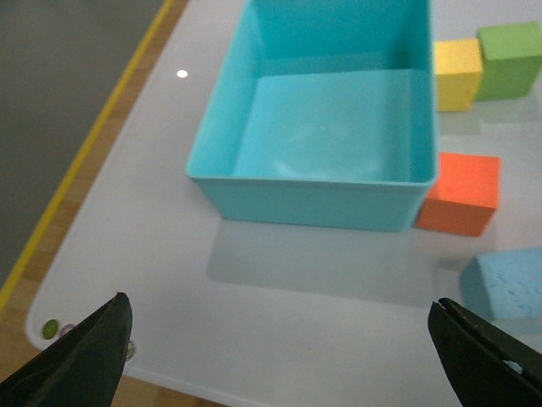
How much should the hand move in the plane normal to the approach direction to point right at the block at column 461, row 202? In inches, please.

right: 7.6 inches, then down: 3.1 inches

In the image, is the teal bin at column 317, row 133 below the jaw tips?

no

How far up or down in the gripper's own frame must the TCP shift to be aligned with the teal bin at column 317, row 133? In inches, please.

down: 2.7 inches

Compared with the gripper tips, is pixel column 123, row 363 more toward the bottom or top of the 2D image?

bottom

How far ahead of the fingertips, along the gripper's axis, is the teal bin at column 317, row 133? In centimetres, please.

41.9 centimetres

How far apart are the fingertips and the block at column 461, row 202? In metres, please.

0.310 metres

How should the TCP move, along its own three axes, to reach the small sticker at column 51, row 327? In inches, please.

left: 9.6 inches, then down: 10.2 inches, then forward: 10.1 inches

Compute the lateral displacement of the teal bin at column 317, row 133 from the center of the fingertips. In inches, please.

right: 3.6 inches

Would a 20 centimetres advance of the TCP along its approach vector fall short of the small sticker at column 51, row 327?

yes

